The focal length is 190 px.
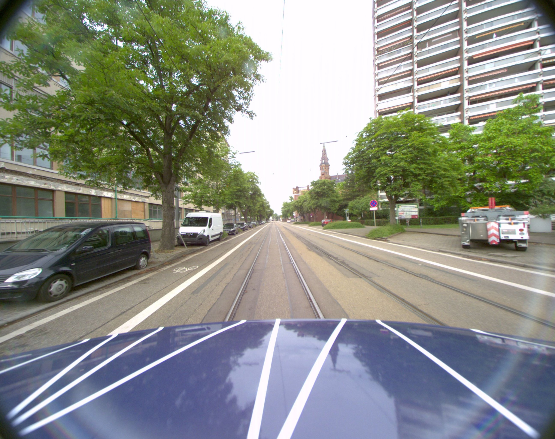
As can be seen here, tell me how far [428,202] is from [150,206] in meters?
43.4

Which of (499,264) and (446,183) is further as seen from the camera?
(446,183)

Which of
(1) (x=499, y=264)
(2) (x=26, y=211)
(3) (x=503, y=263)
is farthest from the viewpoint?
(2) (x=26, y=211)

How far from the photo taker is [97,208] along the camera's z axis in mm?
22978

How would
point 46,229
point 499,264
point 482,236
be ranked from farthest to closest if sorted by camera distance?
point 46,229 > point 482,236 > point 499,264

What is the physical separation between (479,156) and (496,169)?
5.28 metres

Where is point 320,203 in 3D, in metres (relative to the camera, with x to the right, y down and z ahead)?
(9.06, -4.07, 42.61)

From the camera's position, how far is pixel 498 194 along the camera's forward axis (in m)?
22.0

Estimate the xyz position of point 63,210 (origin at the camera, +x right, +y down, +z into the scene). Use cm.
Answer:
(-1921, -99, 1740)

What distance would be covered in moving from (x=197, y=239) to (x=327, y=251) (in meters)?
8.46

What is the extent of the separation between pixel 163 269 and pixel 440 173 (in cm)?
1854

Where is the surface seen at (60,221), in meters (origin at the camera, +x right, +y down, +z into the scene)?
(-19.05, -0.02, 17.06)

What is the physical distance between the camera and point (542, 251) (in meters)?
8.21

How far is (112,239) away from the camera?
240 inches

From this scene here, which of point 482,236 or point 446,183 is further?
point 446,183

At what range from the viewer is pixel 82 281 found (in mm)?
4922

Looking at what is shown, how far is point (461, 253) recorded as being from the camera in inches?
336

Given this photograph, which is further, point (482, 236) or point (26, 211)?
point (26, 211)

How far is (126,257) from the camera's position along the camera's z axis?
21.3 feet

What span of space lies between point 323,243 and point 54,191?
23029mm

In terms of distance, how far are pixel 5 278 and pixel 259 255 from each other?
24.2ft

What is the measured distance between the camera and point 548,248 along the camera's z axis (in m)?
8.64

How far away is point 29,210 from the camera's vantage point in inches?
675
